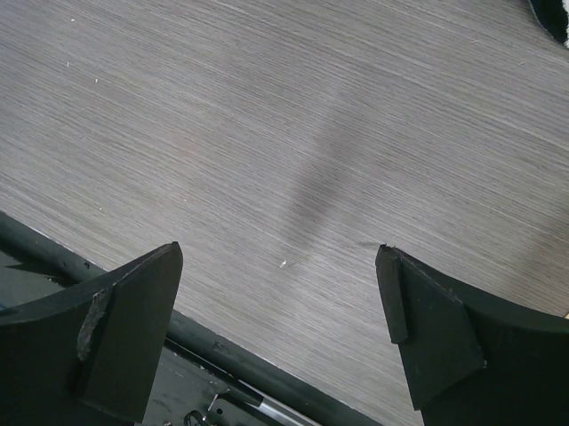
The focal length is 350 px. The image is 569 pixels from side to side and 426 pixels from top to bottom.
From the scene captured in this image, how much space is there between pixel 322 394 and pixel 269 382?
0.176 feet

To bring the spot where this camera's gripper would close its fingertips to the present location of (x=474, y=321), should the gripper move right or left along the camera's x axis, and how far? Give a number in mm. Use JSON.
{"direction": "right", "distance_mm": 45}

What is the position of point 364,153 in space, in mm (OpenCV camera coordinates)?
(67, -50, 296)

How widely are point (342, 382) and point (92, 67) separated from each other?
38.5 cm

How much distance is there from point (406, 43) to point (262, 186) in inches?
6.64

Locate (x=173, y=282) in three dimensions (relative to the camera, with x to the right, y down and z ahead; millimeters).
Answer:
(-46, 29, 141)

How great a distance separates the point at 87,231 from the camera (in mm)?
355

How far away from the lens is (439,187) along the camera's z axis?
0.946 feet

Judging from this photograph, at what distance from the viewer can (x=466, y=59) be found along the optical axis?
273mm

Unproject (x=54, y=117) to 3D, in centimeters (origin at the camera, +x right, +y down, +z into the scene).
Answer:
(-23.2, -9.6, 34.6)

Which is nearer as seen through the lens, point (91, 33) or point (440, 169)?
point (440, 169)

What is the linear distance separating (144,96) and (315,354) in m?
0.29

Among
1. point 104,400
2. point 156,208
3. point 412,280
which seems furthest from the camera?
point 156,208

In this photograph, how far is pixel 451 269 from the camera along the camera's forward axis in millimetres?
295

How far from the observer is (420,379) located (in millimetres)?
107

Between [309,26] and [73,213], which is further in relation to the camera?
[73,213]

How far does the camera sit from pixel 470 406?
7.9cm

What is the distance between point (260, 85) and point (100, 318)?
10.24 inches

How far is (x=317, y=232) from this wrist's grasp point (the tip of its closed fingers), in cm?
16.6

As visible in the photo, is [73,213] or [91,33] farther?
[73,213]

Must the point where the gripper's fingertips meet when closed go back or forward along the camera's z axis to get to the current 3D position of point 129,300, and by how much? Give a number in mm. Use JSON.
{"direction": "back", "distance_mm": 48}

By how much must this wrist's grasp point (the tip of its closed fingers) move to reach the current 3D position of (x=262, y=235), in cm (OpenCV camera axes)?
(-1.9, 0.3, 17.2)

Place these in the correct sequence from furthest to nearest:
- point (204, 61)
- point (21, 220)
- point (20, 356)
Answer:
1. point (21, 220)
2. point (204, 61)
3. point (20, 356)

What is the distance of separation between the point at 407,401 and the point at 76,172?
38.9 cm

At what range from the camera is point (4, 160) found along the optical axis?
1.190ft

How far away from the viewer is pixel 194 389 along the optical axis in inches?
13.87

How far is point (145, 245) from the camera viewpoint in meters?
0.34
